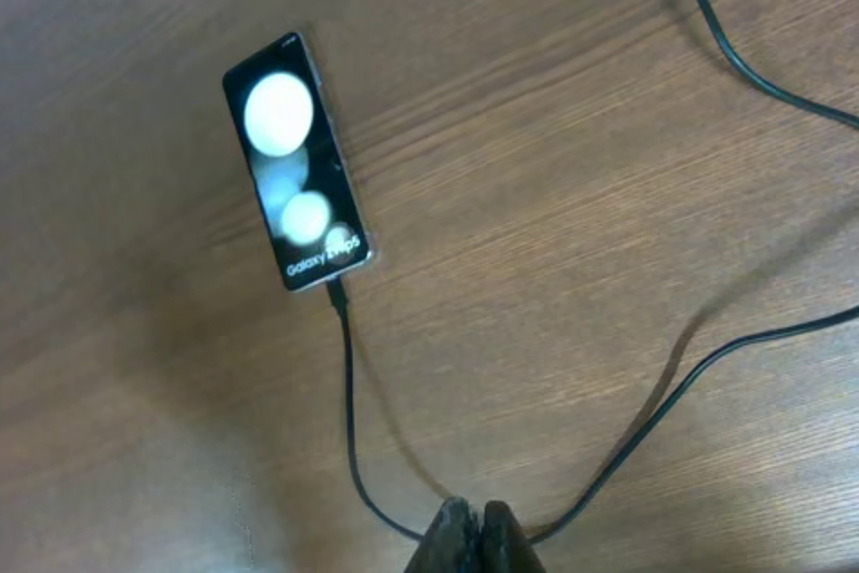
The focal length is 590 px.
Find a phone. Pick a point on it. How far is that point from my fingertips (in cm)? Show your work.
Where the fingertips would meet: at (479, 528), depth ≈ 9.5 cm
Phone: at (272, 85), depth ≈ 40.0 cm
Forward = object depth − fingertip depth = 40.0 − 9.5 = 30.5 cm
Right of the fingertips ≈ -14.3 cm
Down from the fingertips ≈ -19.0 cm
Total distance = √(forward² + right² + down²) = √(30.5² + (-14.3)² + (-19.0)²) = 38.7 cm
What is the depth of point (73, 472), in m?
0.48
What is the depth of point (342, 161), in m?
0.39
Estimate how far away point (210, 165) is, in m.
0.43
